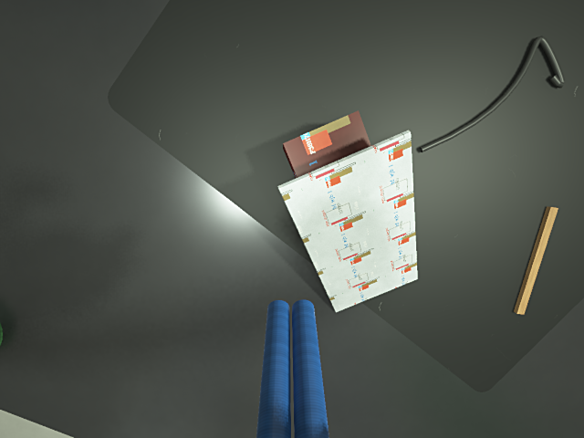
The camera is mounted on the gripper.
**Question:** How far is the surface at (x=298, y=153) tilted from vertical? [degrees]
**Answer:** Approximately 90 deg

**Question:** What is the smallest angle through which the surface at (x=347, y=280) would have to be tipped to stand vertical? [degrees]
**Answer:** Approximately 59 deg

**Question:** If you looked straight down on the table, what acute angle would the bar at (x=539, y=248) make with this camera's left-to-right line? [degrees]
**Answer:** Approximately 81 deg

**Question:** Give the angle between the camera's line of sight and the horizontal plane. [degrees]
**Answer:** Approximately 80 deg

